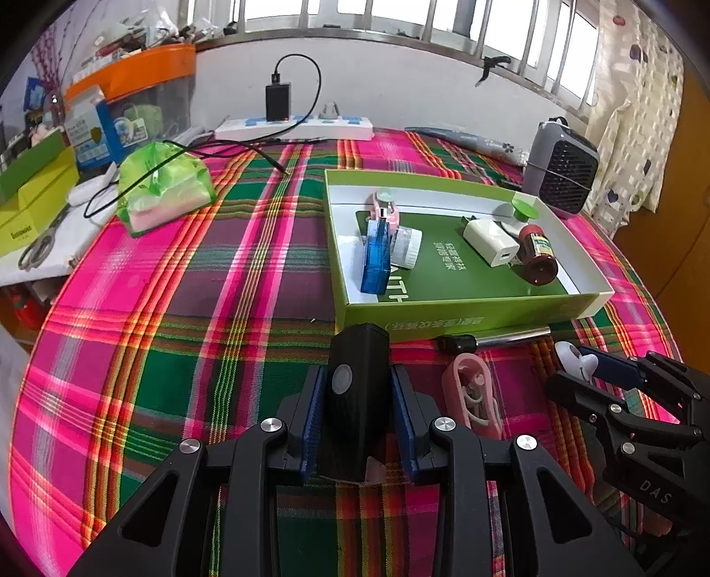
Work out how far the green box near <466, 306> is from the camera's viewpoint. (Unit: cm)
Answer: 12.9 centimetres or so.
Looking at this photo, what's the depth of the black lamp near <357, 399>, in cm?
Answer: About 9.9 centimetres from the camera.
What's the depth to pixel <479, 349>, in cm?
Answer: It's roughly 13.4 centimetres from the lens.
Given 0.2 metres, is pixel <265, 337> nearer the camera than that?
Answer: Yes
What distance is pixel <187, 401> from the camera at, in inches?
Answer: Approximately 4.5 inches.
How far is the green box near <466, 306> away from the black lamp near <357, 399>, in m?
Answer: approx 0.072 metres
